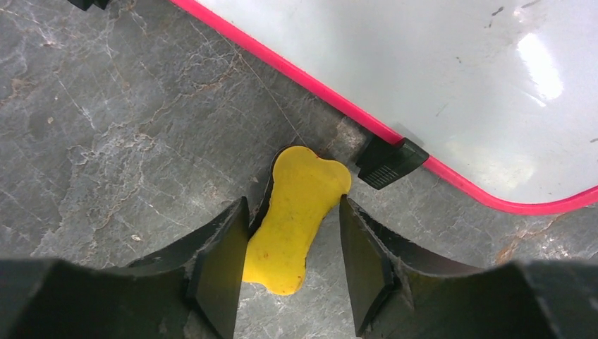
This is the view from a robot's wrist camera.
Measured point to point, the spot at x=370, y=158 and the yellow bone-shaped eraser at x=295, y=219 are 2 in apart.
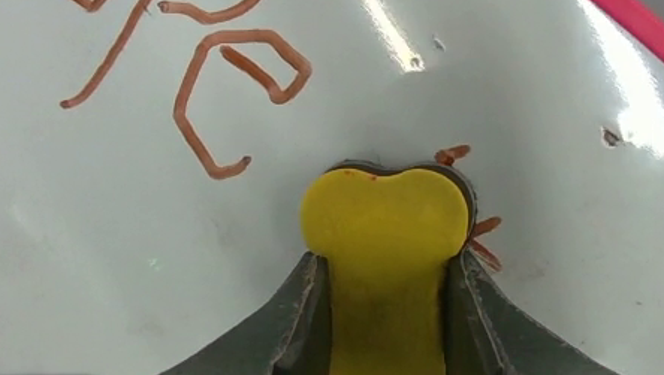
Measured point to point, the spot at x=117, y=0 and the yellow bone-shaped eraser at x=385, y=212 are 3 in apart.
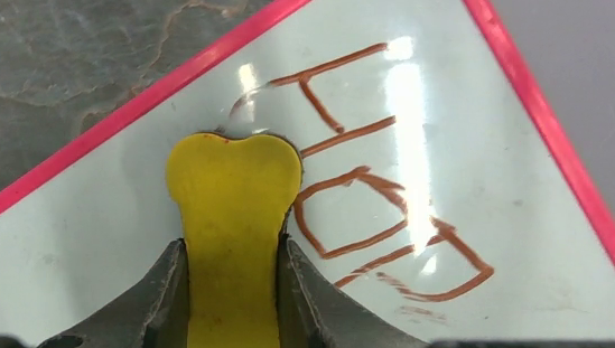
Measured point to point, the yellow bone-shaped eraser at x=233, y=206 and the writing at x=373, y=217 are 2 in apart.
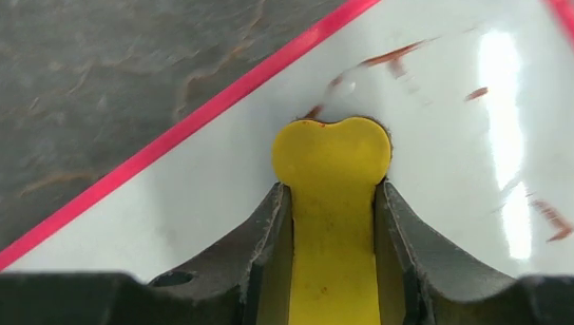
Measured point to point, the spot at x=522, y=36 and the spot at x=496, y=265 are 3 in apart.
